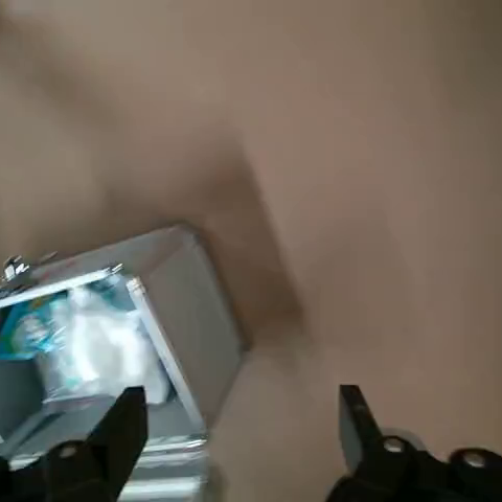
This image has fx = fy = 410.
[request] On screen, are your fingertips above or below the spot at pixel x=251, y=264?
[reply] below
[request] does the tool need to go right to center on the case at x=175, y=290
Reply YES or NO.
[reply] NO
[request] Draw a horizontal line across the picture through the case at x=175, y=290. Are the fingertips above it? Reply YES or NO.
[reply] NO
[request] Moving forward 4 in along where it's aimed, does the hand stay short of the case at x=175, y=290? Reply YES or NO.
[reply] YES
